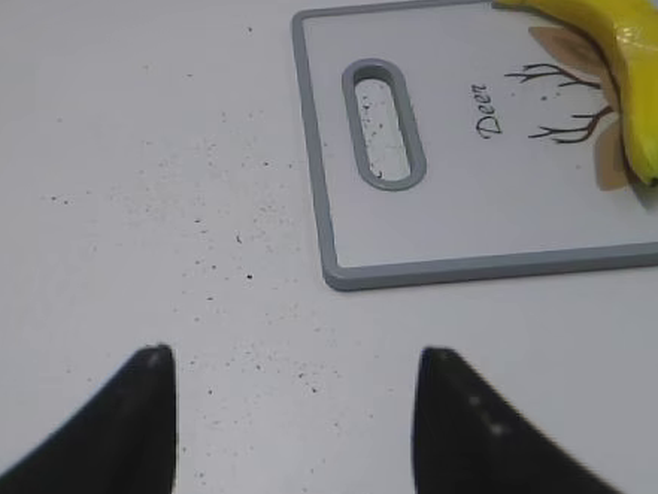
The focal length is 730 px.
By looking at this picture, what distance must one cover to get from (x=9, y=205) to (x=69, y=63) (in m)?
0.126

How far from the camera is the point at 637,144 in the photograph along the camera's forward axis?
0.403 m

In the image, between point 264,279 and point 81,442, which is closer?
point 81,442

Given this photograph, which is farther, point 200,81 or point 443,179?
point 200,81

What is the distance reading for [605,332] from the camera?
14.82 inches

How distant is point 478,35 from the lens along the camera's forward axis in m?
0.498

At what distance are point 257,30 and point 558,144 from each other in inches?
8.72

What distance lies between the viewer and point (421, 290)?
39.1cm

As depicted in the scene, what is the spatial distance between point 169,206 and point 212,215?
0.089 ft

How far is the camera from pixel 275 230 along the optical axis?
0.413 meters

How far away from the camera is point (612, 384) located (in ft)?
1.184

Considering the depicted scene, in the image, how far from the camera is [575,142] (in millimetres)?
438

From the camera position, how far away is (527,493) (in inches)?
3.14

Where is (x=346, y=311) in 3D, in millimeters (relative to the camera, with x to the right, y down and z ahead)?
(9, 33, 384)

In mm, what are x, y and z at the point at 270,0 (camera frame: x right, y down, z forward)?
(-43, -182, 533)

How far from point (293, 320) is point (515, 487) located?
30.3cm

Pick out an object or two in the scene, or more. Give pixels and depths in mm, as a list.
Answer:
- board (427,238): 403 mm

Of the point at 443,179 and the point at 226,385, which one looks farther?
the point at 443,179
